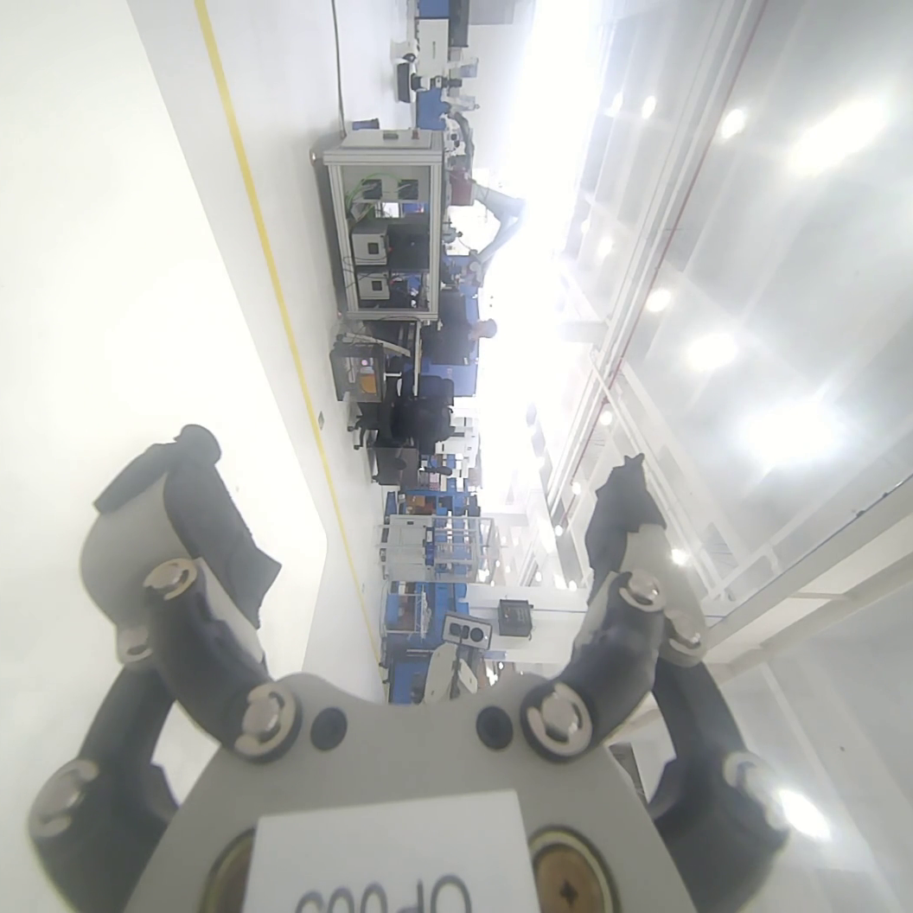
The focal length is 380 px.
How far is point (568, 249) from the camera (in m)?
6.840
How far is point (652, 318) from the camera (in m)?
5.455
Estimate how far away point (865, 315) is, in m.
2.845
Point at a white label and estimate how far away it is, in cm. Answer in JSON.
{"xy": [422, 854], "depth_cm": 5.3}
